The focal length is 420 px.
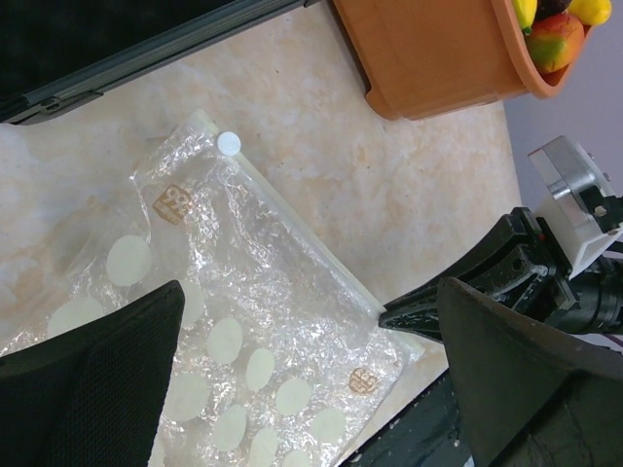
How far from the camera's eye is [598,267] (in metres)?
0.284

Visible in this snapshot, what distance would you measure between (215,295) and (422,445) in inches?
12.94

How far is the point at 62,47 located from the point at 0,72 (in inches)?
1.17

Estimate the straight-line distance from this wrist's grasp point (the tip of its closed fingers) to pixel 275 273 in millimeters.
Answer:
148

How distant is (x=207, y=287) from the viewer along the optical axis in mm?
278

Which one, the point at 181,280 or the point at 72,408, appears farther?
the point at 181,280

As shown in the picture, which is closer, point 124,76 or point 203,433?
point 124,76

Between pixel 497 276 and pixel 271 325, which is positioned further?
pixel 271 325

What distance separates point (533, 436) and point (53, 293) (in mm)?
248

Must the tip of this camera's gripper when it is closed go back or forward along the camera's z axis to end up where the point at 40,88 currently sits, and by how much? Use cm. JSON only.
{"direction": "forward", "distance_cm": 3.0}

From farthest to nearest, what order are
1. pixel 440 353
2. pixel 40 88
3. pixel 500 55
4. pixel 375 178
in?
pixel 440 353 → pixel 375 178 → pixel 500 55 → pixel 40 88

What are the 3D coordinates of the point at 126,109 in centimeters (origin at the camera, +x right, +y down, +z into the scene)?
(-12.4, -8.3, 27.9)

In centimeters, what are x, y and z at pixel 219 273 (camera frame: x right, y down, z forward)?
(-6.1, 2.7, 28.1)

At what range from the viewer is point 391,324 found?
0.321 metres

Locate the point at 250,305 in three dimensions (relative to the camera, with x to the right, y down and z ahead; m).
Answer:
(-0.042, 0.050, 0.291)

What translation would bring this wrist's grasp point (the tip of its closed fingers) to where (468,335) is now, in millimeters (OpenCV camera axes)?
(44, 9, -31)

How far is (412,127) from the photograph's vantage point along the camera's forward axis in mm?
521

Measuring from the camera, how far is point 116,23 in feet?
0.644

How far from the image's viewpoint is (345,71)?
0.442 meters

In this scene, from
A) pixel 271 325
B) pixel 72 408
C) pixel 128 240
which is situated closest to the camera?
pixel 72 408

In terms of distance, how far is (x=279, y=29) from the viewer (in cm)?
38.4

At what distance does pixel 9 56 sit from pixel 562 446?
249mm

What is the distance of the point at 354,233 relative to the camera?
426 millimetres

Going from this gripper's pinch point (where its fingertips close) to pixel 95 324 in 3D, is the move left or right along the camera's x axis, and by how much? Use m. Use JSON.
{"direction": "left", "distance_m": 0.051}

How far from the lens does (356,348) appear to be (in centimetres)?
32.9

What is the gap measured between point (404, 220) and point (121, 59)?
0.368 m

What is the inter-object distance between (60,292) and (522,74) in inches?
14.59
